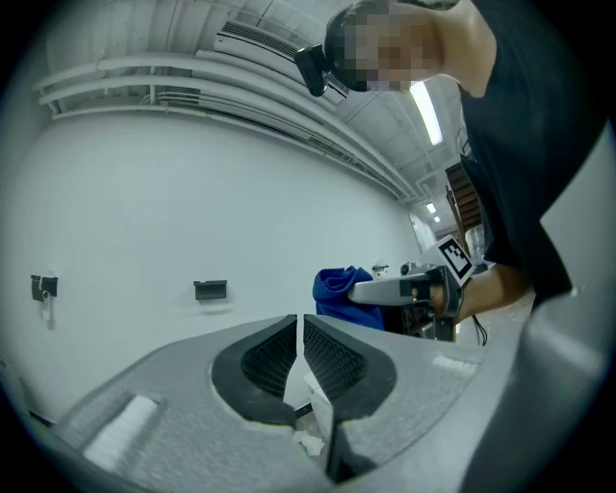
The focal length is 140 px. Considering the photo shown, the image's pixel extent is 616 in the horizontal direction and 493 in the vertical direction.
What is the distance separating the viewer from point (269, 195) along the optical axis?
3.660 feet

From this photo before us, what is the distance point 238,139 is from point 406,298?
1.568m

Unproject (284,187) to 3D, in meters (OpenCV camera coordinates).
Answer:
(-0.158, -0.492, 1.224)

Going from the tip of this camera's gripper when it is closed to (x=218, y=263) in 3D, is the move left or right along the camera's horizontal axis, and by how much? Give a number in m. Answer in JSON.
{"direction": "left", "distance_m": 0.497}

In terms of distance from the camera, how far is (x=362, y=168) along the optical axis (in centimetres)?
206.4

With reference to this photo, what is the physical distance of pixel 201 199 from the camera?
0.817 m

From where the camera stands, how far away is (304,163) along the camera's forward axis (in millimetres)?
1490

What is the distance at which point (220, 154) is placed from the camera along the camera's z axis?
0.972 m

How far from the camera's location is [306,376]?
645 mm

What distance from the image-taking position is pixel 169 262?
0.628m

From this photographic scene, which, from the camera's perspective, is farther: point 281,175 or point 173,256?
point 281,175

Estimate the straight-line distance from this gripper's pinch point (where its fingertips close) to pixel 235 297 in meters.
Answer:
0.819

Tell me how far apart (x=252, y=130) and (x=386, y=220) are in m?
2.325

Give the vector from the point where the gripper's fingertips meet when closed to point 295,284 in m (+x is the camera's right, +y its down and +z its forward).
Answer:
(-0.054, 0.242, 0.905)

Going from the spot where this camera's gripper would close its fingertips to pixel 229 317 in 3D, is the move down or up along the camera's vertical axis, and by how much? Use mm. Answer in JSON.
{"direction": "down", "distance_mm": 367}

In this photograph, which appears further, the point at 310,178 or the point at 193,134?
the point at 310,178

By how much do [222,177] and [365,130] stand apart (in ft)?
6.399

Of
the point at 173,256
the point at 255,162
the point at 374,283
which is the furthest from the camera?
the point at 255,162

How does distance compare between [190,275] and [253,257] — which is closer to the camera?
[190,275]

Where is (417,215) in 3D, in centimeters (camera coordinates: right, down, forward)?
(359.8, -88.2, 383.5)

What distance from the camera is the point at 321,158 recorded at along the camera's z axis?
67.66 inches

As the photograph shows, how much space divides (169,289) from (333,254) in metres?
1.222

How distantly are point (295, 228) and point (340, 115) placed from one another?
62.49 inches

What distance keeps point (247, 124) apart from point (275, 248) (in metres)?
1.175

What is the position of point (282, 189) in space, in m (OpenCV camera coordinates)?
(-0.172, -0.468, 1.207)

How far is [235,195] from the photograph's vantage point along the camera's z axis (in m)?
0.954

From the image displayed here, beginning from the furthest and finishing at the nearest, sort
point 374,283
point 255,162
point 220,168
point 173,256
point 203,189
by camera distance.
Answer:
point 255,162 > point 220,168 > point 203,189 > point 173,256 > point 374,283
